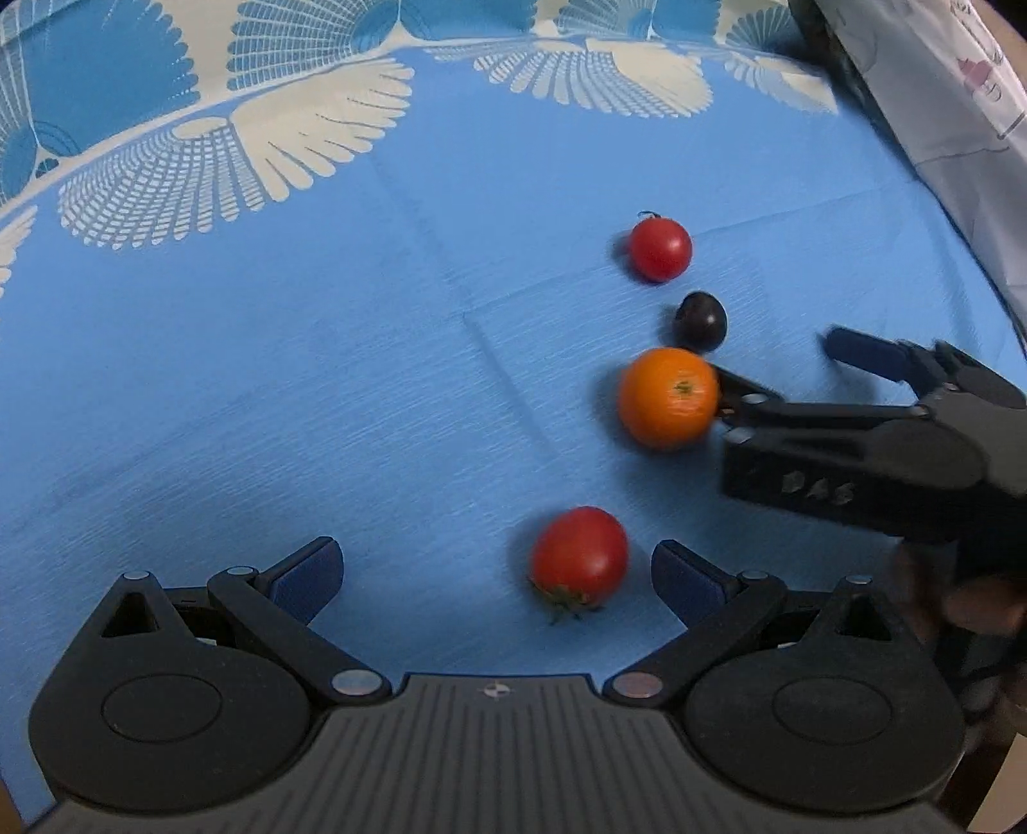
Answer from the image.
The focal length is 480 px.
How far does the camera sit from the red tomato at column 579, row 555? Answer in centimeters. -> Its depth is about 13.5 cm.
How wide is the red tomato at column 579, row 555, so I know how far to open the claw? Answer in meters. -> That'd be about 0.033 m.
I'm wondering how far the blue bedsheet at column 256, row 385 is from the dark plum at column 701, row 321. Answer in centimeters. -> I get 17.8 cm.
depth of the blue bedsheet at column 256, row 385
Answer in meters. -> I'd estimate 0.165 m.
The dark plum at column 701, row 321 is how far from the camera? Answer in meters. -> That's 0.181 m.
